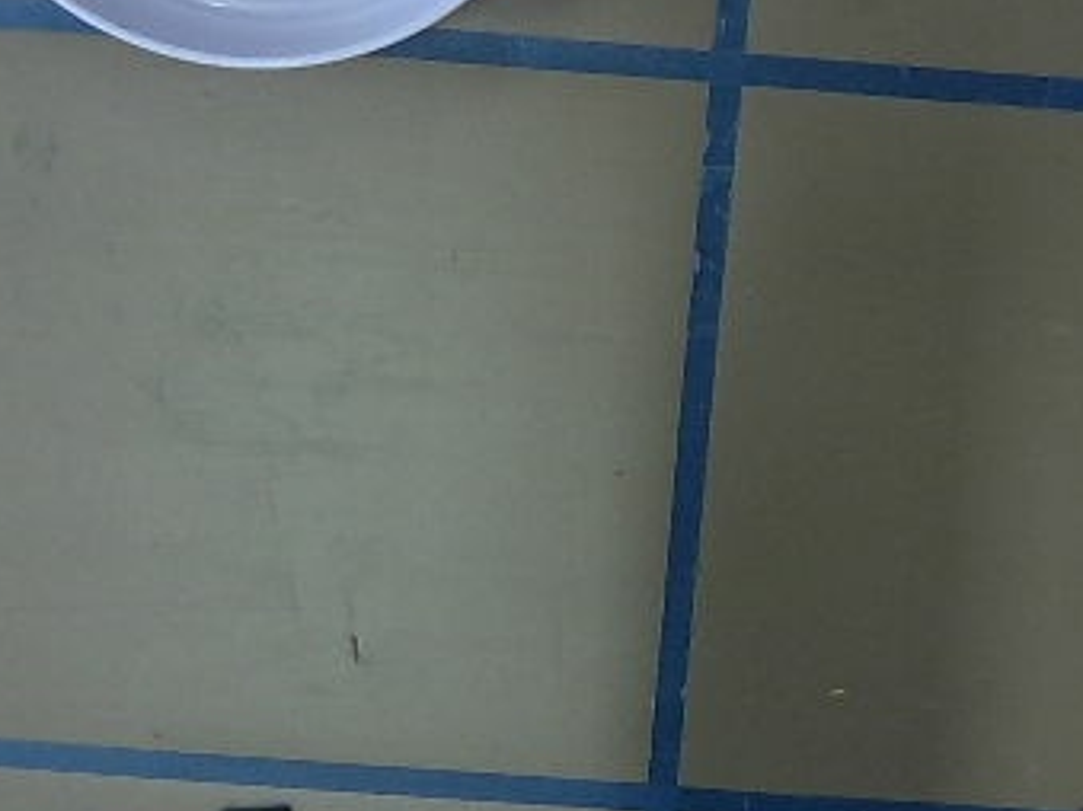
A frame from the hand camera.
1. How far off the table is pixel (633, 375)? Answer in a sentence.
Measured up from the table, pixel (633, 375) is at 0.000 m.
